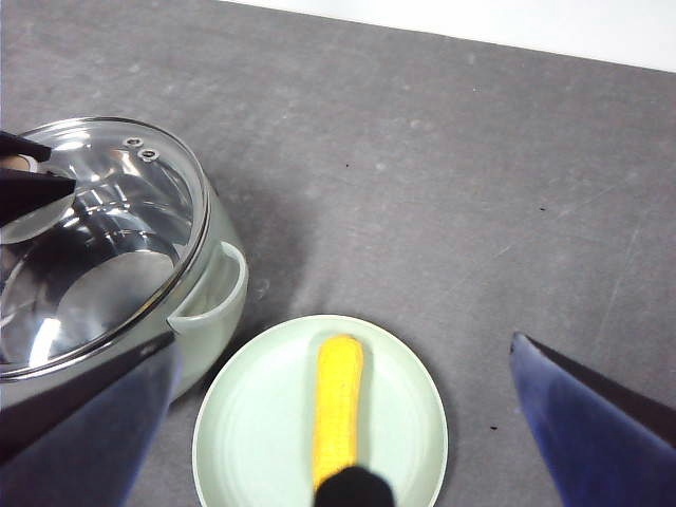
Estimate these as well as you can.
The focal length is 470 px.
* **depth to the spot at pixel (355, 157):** 22.5 in
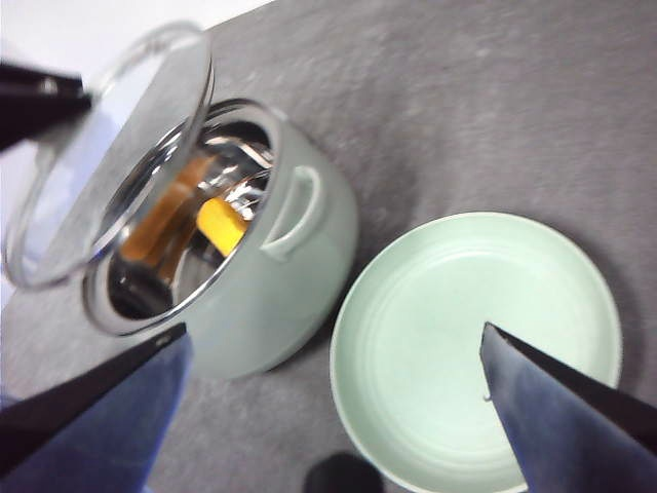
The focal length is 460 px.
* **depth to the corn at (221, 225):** 17.1 in
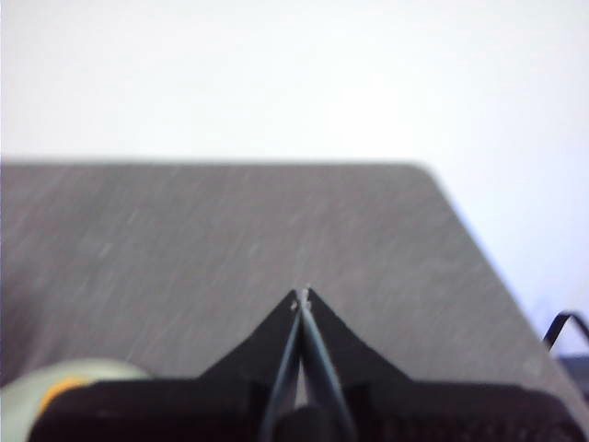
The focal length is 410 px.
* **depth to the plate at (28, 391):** 15.3 in
